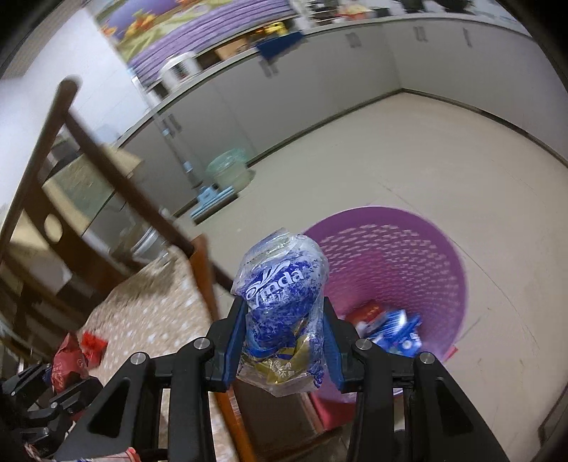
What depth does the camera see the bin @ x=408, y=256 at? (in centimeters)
25.7 centimeters.
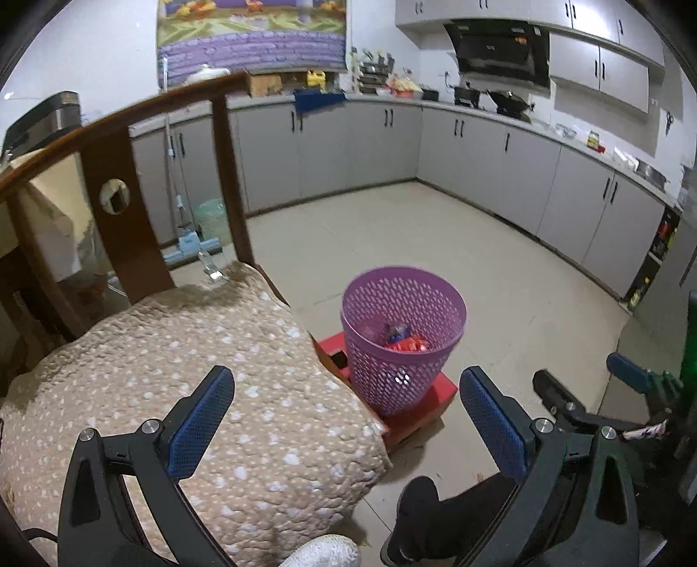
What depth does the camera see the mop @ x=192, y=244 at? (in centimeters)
121.0 centimeters.
